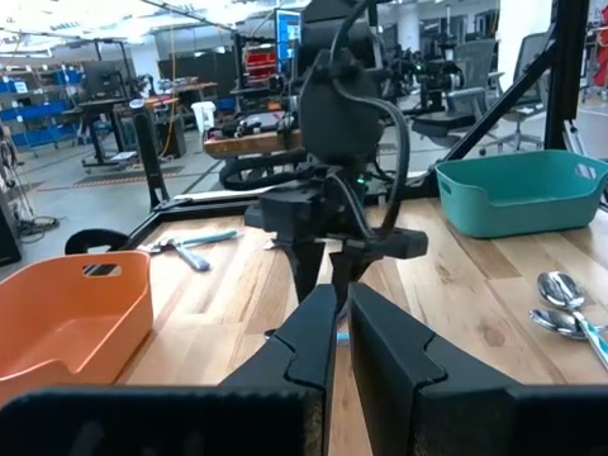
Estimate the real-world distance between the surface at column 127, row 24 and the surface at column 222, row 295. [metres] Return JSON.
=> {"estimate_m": 4.928}
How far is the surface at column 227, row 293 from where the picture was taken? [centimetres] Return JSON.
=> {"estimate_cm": 50.2}
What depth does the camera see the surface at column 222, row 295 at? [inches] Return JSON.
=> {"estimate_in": 19.6}
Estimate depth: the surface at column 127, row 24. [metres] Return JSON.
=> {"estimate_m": 4.462}
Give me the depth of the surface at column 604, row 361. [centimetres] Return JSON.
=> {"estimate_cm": 31.0}
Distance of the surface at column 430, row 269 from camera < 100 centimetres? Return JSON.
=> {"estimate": true}
